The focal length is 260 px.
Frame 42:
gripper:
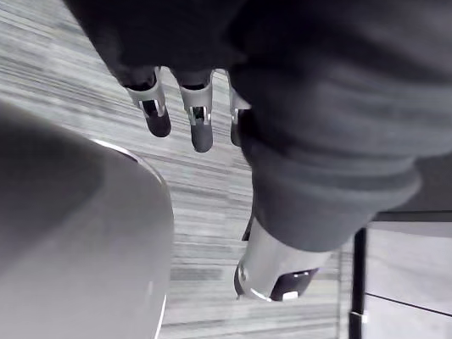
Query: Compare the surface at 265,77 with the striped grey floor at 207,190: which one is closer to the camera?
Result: the surface at 265,77
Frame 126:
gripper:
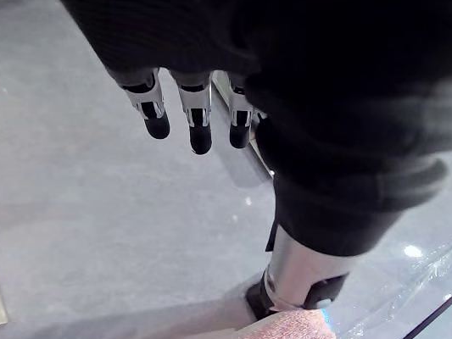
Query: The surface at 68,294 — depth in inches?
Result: 9.1 inches
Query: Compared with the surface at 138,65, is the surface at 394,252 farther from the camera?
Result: yes
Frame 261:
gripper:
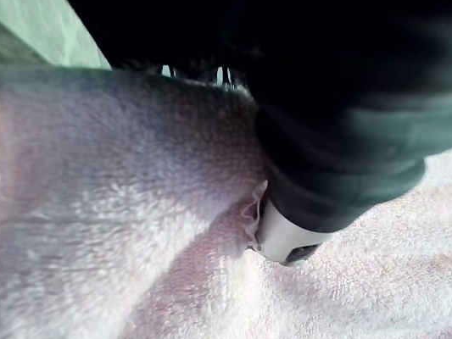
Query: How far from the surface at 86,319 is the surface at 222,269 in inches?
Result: 2.1 inches
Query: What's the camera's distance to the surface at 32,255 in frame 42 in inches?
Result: 4.3 inches
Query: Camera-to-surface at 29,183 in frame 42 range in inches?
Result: 4.6 inches
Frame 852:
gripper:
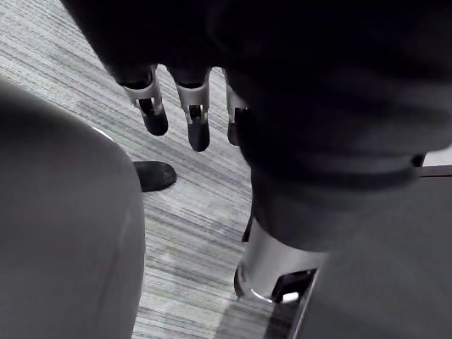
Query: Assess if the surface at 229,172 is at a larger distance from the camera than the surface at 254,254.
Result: yes
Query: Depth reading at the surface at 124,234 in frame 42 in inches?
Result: 5.3 inches
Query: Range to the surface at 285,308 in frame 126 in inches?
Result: 6.0 inches
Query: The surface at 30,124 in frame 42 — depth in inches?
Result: 5.5 inches
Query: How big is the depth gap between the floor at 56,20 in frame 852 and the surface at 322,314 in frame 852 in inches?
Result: 4.4 inches
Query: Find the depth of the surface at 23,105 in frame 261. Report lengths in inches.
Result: 4.2 inches
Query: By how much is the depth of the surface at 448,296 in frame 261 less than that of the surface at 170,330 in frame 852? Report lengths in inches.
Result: 19.4 inches
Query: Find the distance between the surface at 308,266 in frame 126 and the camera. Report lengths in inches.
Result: 4.3 inches
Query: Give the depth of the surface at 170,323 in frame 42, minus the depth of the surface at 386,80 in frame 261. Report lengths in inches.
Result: 21.8 inches
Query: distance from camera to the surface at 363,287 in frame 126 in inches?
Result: 10.3 inches
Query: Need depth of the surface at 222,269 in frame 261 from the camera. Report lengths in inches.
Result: 3.6 inches
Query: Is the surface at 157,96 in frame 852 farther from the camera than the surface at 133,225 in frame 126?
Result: no
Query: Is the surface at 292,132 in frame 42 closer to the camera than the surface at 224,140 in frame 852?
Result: yes
